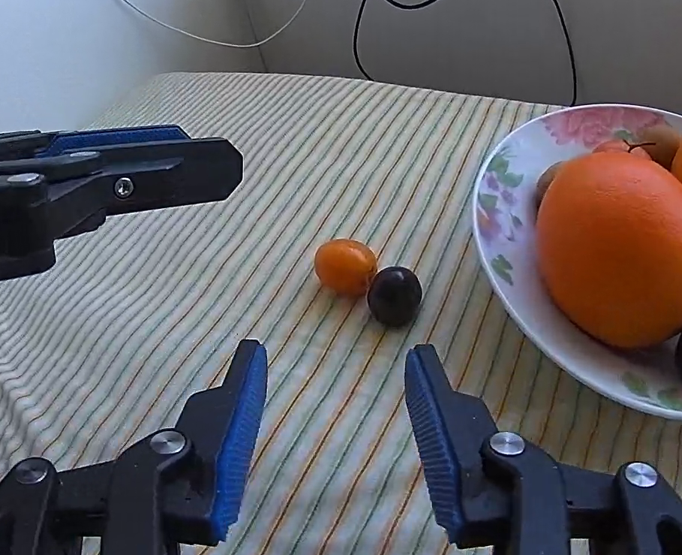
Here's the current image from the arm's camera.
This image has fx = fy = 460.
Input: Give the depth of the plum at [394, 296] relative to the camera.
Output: That's 0.183m.
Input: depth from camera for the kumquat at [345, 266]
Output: 0.196m.
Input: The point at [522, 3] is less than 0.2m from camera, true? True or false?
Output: false
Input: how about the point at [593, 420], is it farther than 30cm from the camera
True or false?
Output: false
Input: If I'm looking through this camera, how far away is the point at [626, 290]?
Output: Around 0.124m.
